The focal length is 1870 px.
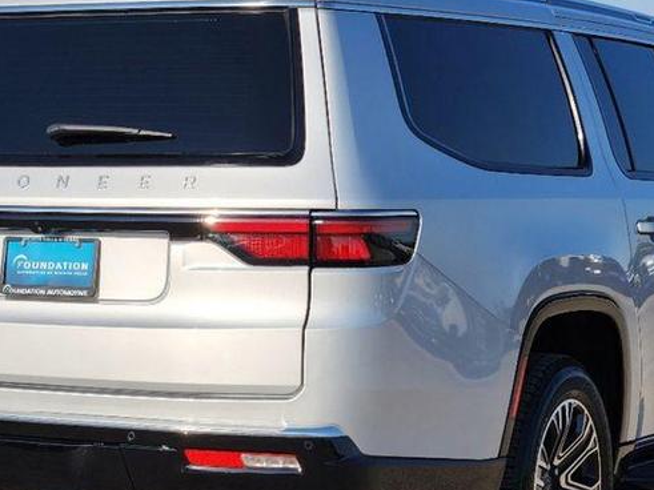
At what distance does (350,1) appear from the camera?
5.35 metres

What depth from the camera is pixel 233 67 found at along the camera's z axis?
17.3ft

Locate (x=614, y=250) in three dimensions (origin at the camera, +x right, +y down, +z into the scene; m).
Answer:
(0.96, 0.02, 6.20)

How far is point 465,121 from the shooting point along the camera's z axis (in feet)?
18.5

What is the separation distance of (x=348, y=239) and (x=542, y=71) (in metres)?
1.53

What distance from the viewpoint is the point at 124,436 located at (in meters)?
5.17

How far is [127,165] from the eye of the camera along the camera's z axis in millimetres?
5250

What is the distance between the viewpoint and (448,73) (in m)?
5.68

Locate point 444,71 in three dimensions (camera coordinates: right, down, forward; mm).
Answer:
(355, -526, 5663)

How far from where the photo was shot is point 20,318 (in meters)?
5.31

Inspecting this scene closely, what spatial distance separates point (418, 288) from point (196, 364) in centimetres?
64

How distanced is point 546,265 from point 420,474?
34.5 inches

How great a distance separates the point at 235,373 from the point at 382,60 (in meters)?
1.01

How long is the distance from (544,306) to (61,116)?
1.56m

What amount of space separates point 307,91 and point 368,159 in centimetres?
26

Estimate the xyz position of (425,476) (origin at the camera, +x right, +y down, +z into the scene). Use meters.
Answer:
(0.28, 0.65, 5.22)

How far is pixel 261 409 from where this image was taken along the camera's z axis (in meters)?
5.06

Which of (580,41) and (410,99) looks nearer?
(410,99)

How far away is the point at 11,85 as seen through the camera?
5.56 meters

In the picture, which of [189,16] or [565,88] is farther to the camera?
[565,88]

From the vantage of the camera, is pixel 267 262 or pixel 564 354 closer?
pixel 267 262
